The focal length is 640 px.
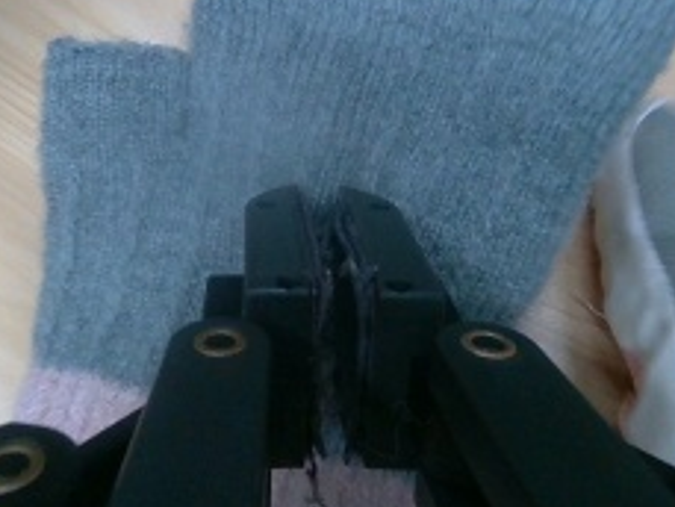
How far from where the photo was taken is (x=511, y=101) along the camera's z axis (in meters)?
0.097

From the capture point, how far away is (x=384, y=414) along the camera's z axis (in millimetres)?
74

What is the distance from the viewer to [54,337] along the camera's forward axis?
10.5cm

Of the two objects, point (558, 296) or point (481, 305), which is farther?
point (558, 296)

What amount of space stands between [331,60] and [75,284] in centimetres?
5.7

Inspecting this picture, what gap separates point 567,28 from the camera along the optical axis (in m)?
0.096

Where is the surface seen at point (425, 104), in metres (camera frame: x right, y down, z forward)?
(0.013, -0.023, 0.099)

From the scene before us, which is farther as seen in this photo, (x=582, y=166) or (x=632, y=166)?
(x=632, y=166)

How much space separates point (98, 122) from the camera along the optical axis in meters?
0.109

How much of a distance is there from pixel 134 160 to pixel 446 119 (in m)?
0.052

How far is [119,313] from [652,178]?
12.1 centimetres

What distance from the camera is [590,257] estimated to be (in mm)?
168

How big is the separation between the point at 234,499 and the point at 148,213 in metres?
0.065

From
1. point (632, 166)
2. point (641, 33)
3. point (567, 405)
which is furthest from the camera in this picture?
point (632, 166)

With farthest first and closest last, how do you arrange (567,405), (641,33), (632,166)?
(632,166)
(641,33)
(567,405)

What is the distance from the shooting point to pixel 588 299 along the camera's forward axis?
165mm

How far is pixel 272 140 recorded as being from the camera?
10.4 centimetres

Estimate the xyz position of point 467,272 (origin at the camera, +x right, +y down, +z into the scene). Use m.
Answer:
(0.020, 0.003, 0.104)

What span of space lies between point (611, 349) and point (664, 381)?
2.9cm

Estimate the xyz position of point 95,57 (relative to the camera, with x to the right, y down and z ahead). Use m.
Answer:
(-0.045, -0.037, 0.114)

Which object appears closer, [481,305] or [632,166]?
[481,305]

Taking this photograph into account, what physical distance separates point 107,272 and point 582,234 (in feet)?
0.392

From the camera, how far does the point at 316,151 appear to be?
0.102 meters
